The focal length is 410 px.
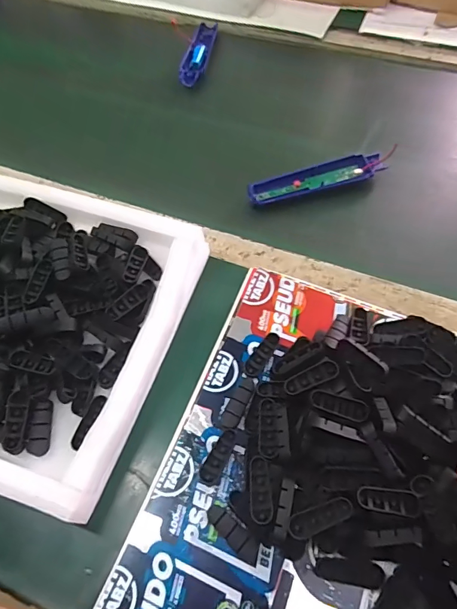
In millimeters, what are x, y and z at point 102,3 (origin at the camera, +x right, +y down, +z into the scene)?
(-245, -586, 803)

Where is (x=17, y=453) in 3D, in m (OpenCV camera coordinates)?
(-0.177, 0.124, 0.344)

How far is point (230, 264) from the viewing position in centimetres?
46.3

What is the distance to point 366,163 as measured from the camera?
515 millimetres

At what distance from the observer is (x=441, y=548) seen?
0.309 metres

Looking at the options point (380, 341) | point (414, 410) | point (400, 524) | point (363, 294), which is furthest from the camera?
point (363, 294)

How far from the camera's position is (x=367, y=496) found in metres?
0.303

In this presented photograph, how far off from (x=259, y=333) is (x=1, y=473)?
24.9cm

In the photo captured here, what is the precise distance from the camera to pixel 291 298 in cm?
42.0

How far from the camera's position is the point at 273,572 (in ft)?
1.014

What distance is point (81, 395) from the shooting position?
0.363 meters

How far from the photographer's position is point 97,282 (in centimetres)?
40.6

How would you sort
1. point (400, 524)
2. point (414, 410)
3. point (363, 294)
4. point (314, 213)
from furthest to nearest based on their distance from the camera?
point (314, 213) > point (363, 294) > point (414, 410) > point (400, 524)

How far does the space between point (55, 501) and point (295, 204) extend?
404 millimetres

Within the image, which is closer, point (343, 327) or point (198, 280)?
point (343, 327)

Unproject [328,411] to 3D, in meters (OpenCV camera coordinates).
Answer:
(0.082, 0.087, 0.337)

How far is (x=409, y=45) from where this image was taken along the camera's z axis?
66.2 cm

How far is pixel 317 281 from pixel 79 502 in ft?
1.005

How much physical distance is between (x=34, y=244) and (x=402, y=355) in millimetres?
380

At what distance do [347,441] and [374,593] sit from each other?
0.354 feet

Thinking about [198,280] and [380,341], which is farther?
[198,280]

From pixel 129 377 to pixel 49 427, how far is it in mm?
82

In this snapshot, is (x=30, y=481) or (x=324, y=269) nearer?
(x=30, y=481)
